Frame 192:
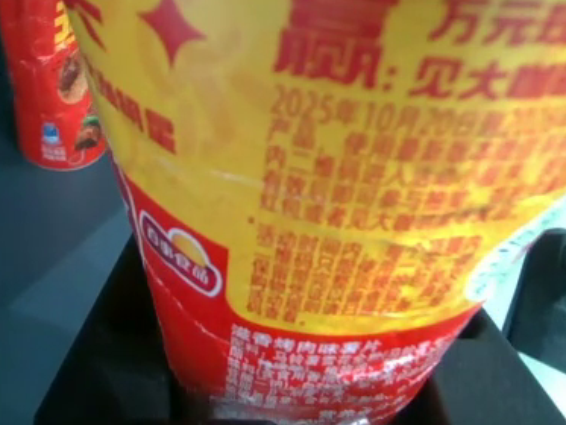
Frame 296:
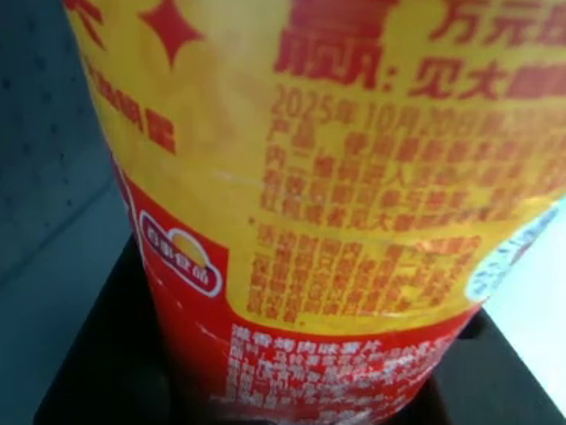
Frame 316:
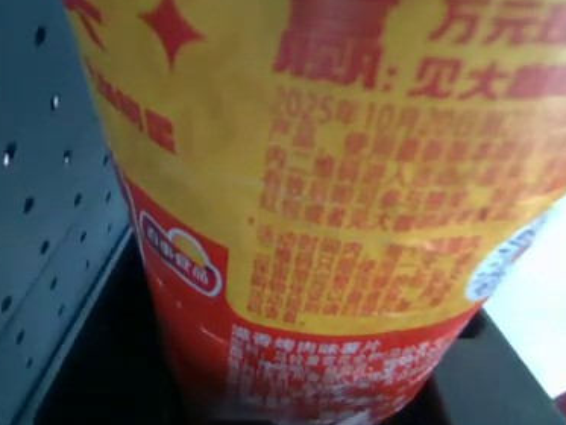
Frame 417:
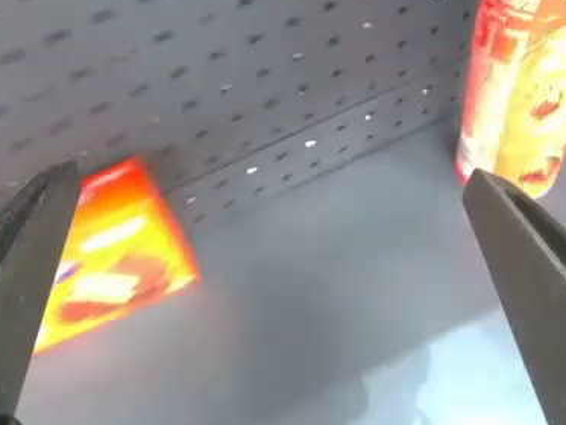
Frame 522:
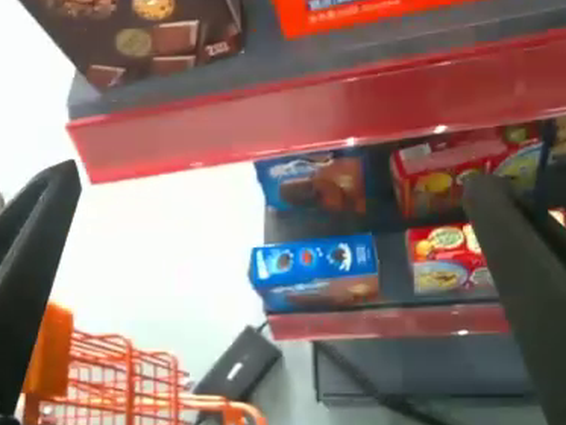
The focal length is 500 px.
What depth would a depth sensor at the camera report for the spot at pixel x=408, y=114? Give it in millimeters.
I'd say 250 mm.
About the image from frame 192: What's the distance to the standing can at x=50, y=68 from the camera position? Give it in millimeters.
Roughly 293 mm.
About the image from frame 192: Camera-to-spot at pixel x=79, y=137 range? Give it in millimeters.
Somewhere near 343 mm.
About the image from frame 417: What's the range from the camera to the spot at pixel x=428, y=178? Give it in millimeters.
I'd estimate 400 mm.
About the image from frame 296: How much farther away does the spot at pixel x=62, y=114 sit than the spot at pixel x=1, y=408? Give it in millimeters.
The gap is 45 mm.
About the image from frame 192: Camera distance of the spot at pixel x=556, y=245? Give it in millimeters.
612 mm, roughly.
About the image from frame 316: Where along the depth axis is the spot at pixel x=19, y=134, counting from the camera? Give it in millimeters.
144 mm, roughly.
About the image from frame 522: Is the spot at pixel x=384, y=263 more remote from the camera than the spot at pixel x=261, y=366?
nope
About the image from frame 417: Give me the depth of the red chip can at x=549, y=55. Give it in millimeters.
The red chip can at x=549, y=55 sits about 276 mm away.
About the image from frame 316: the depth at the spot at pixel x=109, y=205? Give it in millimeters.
Depth: 232 mm.
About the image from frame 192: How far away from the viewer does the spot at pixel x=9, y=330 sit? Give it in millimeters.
About 275 mm from the camera.
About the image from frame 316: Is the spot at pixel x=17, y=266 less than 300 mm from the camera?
yep
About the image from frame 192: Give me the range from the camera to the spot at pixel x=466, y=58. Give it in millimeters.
I'd estimate 36 mm.
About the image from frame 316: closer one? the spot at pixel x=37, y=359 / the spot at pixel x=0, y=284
The spot at pixel x=0, y=284 sits closer.
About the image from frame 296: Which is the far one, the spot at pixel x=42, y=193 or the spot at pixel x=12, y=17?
Probably the spot at pixel x=42, y=193.
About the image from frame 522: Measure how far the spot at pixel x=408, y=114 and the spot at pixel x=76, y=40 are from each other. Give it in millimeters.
Best guess: 169 mm.
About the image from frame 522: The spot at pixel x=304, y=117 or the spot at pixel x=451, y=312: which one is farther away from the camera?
It would be the spot at pixel x=451, y=312.
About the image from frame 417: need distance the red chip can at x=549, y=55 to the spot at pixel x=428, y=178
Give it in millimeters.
It's about 139 mm.
